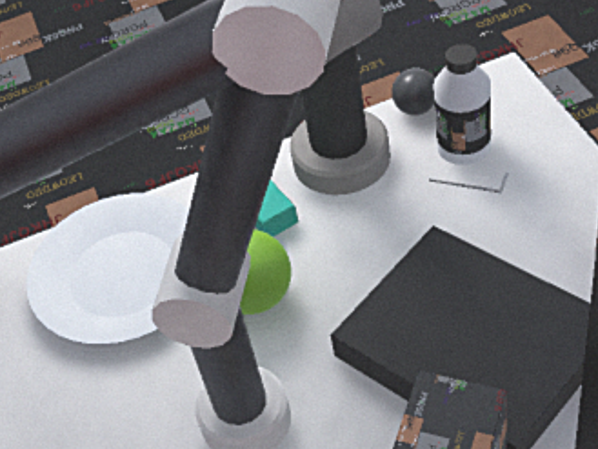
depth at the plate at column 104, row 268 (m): 1.107
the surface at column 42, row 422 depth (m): 0.995
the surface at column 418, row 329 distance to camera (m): 0.966
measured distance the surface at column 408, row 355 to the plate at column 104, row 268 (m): 0.345
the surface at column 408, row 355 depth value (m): 0.950
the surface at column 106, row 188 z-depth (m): 2.460
